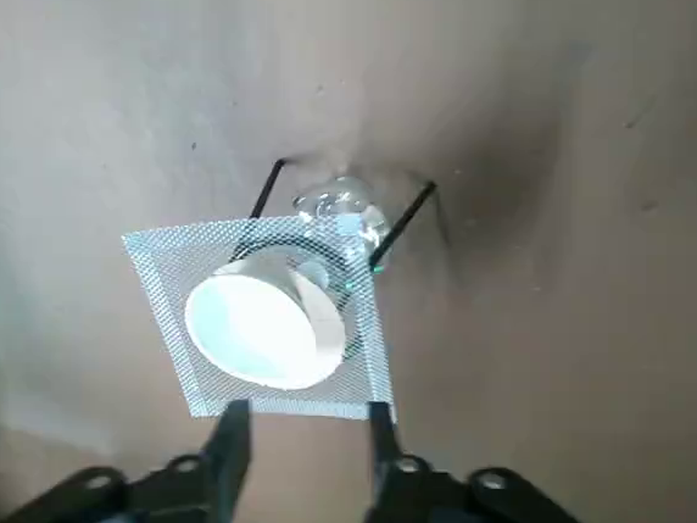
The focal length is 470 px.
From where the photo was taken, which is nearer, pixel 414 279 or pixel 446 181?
pixel 446 181

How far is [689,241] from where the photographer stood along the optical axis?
0.304m

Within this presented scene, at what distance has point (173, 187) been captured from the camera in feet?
1.220

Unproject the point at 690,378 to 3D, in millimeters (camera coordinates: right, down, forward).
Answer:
(249, 86, 349)

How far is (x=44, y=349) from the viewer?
1.669ft

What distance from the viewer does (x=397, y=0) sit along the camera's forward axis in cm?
27.5

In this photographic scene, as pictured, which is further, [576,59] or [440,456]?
[440,456]

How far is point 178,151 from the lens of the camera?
1.167ft

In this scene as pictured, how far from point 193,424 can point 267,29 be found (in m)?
0.406

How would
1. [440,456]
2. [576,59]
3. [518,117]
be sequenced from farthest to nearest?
[440,456] > [518,117] > [576,59]

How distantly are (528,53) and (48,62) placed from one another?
1.113 feet

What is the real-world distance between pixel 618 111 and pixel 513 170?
6.6cm

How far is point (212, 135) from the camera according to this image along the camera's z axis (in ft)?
1.125

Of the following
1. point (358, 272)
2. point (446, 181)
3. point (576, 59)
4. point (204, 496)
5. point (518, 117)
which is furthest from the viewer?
point (446, 181)

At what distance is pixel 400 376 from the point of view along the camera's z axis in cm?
41.0

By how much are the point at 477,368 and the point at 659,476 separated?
17.9 cm

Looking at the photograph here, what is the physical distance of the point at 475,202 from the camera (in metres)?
0.323

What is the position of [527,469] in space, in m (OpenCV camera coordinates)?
(0.161, 0.188, 0.429)

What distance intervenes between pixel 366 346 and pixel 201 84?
0.218 meters

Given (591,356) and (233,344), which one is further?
(591,356)

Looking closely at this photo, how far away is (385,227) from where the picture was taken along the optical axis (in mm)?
316

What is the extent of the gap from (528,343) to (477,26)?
22.9cm

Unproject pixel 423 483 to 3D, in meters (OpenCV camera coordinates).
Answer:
(0.016, 0.048, 0.101)
